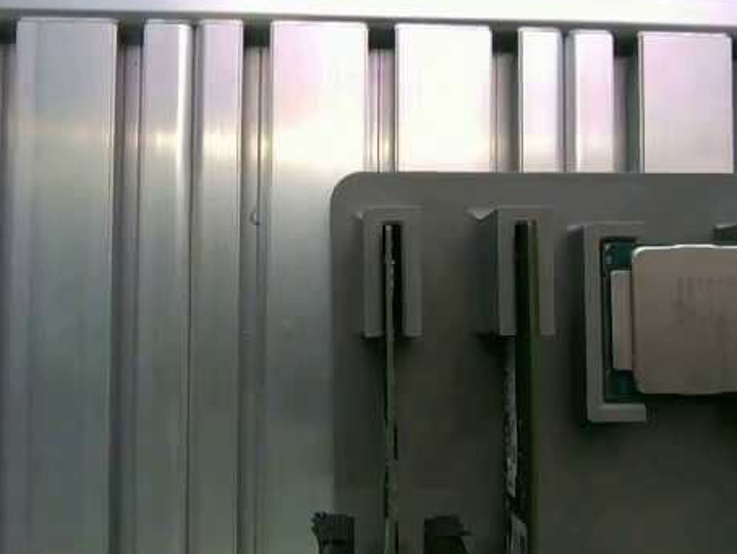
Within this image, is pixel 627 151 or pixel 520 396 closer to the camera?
pixel 520 396

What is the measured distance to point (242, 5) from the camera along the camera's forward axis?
0.205 meters

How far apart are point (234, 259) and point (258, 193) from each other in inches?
0.89

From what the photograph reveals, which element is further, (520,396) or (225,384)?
(225,384)

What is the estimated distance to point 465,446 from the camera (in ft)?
0.624

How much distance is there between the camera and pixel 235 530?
0.634ft

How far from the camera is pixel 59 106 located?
19.9cm

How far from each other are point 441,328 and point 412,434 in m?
0.033

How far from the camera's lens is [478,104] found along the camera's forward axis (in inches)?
8.12

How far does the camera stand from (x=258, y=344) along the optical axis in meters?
0.198

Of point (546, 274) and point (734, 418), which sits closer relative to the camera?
point (546, 274)

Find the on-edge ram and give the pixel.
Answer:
[394, 371]

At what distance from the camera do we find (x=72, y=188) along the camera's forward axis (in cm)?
19.8

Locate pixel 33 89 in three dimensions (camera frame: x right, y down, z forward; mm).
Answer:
(-105, -59, 199)

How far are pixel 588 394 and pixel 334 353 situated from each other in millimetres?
75

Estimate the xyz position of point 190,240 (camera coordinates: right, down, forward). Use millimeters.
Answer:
(-56, -11, 199)

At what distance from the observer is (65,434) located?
0.631 ft

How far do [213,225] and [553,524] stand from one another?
13.9cm
